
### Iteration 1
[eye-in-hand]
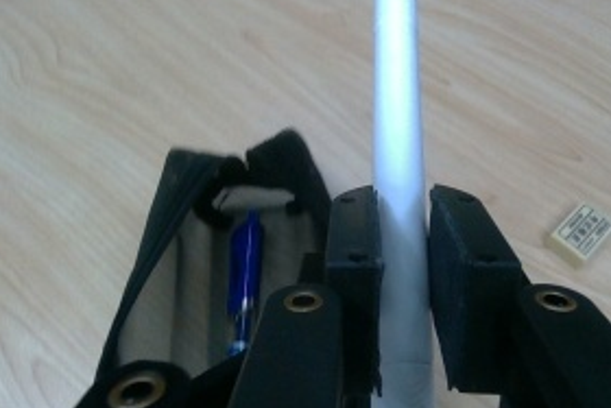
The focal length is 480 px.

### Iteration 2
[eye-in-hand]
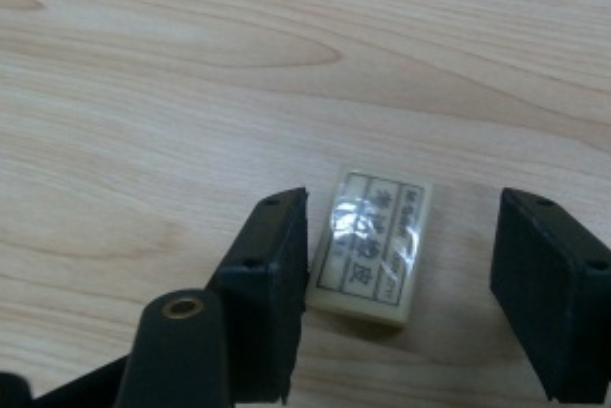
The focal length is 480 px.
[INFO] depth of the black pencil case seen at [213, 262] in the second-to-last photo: 10 inches
